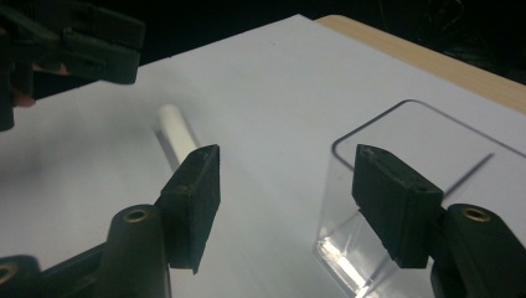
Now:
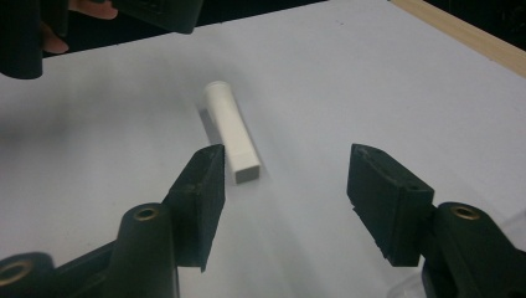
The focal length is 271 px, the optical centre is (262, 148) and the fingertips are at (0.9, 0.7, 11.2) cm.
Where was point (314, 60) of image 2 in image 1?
[252, 77]
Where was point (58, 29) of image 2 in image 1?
[25, 90]
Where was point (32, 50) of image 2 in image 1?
[6, 107]
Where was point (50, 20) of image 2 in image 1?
[18, 84]
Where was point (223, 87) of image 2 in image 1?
[173, 108]
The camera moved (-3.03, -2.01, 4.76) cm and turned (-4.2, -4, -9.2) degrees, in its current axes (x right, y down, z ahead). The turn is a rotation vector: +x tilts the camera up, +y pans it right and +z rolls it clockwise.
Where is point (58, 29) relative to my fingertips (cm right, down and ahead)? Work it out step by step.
Match in image 1: (25, 90)
Lens distortion: small
Corrected for the turn = (25, 90) rotated by (4.2, 4, 9.2) degrees = (65, 38)
Disparity in y = 38 - 29 = 9 px, too small to triangulate
Estimated depth ≈ 17.0 cm
Right of the camera ≈ -12.9 cm
Down from the camera ≈ -7.6 cm
Offset = (right, down, depth) - fingertips = (-12.9, -7.6, 17.0) - (0.9, 0.7, 11.2) = (-13.8, -8.3, 5.8) cm
Would the fingertips close on that exact spot? no
